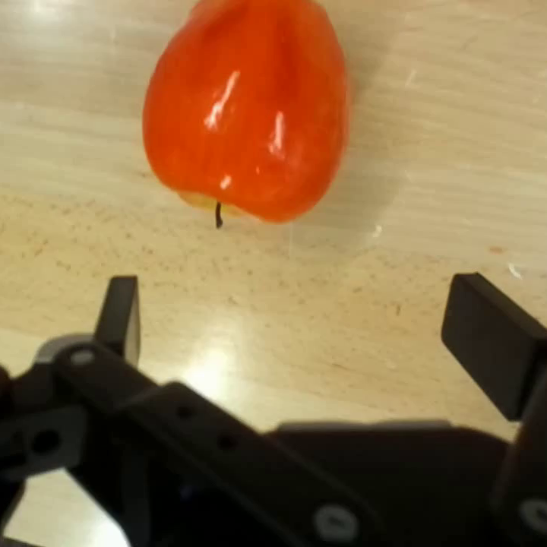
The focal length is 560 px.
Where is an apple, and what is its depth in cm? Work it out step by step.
Location: (247, 111)
Edges: (142, 113), (349, 113)
Span in the image = 349 − 142 = 207 px
Real span ≈ 7.3 cm
Depth = focal length × real span / span in the image = 560 × 7.3 / 207 = 19.7 cm
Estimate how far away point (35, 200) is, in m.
0.294
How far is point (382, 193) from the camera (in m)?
0.250
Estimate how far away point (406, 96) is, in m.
0.235
